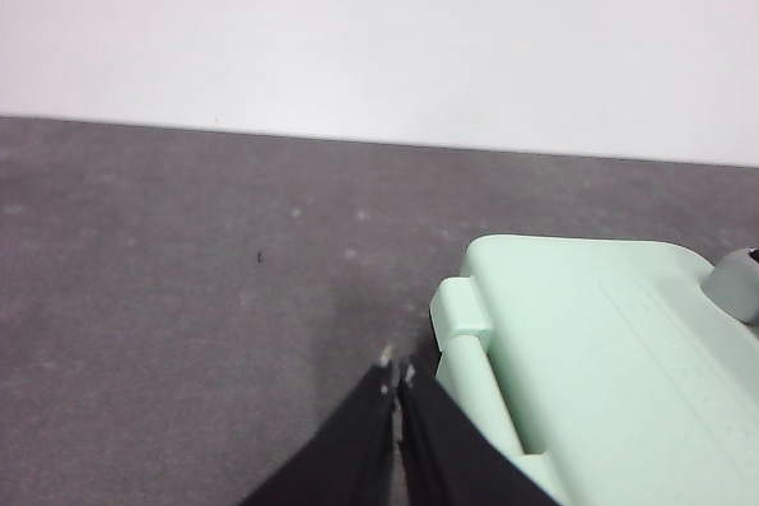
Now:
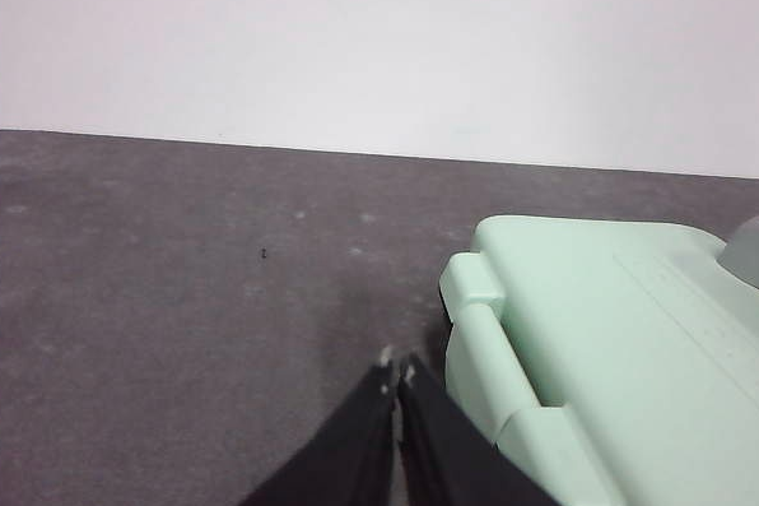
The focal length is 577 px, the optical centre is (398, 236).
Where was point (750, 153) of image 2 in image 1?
[748, 141]
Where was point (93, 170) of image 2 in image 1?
[89, 163]
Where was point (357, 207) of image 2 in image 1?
[352, 203]
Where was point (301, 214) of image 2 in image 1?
[296, 212]
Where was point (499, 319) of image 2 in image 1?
[486, 352]
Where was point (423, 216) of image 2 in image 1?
[418, 213]
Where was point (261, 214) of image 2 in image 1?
[257, 213]
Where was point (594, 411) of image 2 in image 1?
[570, 464]
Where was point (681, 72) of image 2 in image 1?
[683, 60]
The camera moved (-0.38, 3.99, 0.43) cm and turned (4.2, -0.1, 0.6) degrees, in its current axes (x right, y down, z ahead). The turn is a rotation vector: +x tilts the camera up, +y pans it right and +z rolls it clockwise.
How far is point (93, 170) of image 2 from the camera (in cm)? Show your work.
In image 1: (89, 163)
Lens distortion: small
Corrected for the turn = (89, 163) rotated by (-4.2, 0.1, -0.6) degrees = (92, 209)
Disparity in y = 209 - 170 = 39 px
Pixels from centre = 209 - 236 = -27 px
Depth = (focal length × move down - pixels from centre × move ahead) / disparity = (577 × 3.99 - (-27) × 0.43) / 39 = (2302.23 - (-11.61)) / 39 = 2313.84 / 39 = 59.3 cm
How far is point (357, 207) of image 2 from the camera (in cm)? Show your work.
In image 1: (352, 203)
Lens distortion: small
Corrected for the turn = (352, 203) rotated by (-4.2, 0.1, -0.6) degrees = (353, 246)
Disparity in y = 246 - 207 = 39 px
Pixels from centre = 246 - 236 = 10 px
Depth = (focal length × move down - pixels from centre × move ahead) / disparity = (577 × 3.99 - 10 × 0.43) / 39 = (2302.23 - 4.3) / 39 = 2297.93 / 39 = 58.9 cm
